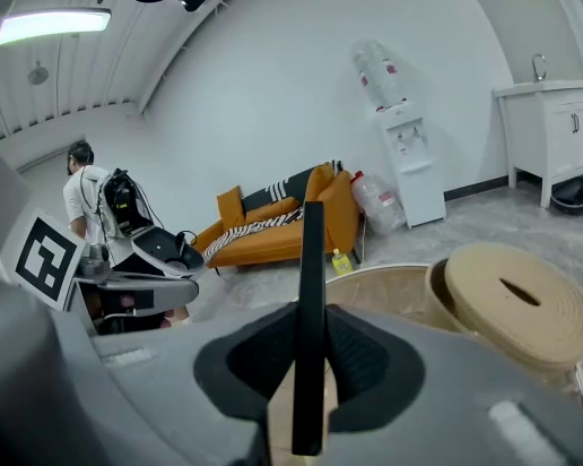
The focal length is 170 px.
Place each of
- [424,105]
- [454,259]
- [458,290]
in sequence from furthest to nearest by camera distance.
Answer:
[424,105]
[454,259]
[458,290]

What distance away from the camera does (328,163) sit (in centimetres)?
136.7

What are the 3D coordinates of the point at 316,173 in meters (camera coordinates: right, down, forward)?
(0.143, -0.340, 0.934)

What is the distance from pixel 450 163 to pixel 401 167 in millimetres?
561

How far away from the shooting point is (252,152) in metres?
1.676

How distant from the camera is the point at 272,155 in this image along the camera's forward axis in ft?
5.268

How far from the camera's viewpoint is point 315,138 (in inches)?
53.27

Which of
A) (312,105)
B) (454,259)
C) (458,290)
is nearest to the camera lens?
(458,290)

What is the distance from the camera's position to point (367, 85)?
2.724 feet

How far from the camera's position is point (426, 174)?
89.4 cm

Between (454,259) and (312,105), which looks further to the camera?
(312,105)

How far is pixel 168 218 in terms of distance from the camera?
2.965 m

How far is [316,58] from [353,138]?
2.474 feet

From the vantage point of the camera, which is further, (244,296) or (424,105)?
(244,296)

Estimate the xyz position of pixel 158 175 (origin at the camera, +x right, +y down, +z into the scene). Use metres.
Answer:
(-2.427, -0.968, 2.623)

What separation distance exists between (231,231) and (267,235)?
28.67 inches

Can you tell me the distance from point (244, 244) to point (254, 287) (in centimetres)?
39.6

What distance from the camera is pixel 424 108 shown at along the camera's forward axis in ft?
2.816

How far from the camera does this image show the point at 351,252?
1101mm

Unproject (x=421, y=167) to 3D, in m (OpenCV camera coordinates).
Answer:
(0.853, -0.416, 0.885)

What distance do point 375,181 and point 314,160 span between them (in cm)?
59.7

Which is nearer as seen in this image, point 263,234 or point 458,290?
point 458,290

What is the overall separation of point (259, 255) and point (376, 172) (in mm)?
1199
